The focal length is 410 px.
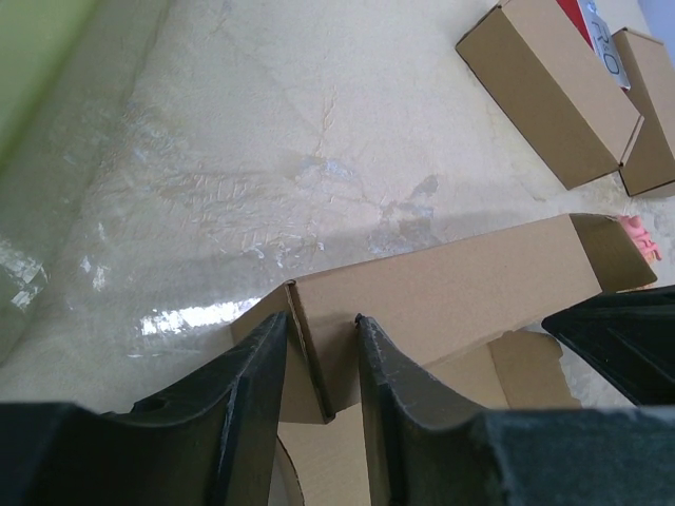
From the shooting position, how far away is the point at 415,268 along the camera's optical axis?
0.17m

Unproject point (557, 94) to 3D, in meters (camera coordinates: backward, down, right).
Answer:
(-0.353, -0.141, 0.185)

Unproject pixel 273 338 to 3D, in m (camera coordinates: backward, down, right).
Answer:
(-0.119, 0.024, -0.020)

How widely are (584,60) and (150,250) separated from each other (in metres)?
0.41

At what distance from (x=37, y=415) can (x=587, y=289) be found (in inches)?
9.57

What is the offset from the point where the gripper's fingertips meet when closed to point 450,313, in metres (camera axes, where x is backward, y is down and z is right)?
(-0.021, -0.001, 0.052)

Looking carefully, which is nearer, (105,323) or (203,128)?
(105,323)

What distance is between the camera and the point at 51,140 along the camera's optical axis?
202mm

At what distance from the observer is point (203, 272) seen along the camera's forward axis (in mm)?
220

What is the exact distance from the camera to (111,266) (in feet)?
0.66

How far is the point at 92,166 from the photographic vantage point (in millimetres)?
208

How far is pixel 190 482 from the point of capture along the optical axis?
5.6cm

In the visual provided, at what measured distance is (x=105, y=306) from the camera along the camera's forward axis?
0.639 feet

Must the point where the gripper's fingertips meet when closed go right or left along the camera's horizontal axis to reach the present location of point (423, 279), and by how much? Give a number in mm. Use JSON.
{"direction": "right", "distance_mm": 41}

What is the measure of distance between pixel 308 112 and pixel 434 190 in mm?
111

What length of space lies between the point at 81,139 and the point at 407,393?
0.702 ft

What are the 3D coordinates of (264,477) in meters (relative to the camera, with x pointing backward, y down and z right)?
(-0.104, 0.056, -0.020)

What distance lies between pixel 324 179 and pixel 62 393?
0.18m

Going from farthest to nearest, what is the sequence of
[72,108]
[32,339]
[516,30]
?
[516,30] > [72,108] > [32,339]

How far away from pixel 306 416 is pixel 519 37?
35.0 centimetres

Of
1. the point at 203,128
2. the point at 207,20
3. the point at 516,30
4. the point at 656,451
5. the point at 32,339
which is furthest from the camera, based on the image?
the point at 516,30

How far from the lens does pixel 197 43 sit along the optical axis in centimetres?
25.4

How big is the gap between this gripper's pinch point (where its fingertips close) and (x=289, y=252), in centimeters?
10.5

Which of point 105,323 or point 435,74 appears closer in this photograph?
point 105,323

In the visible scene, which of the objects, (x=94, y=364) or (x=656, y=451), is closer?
(x=656, y=451)

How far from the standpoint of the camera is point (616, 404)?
13.88 inches

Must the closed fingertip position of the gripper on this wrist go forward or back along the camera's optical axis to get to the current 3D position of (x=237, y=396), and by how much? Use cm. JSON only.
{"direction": "back", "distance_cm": 6.8}
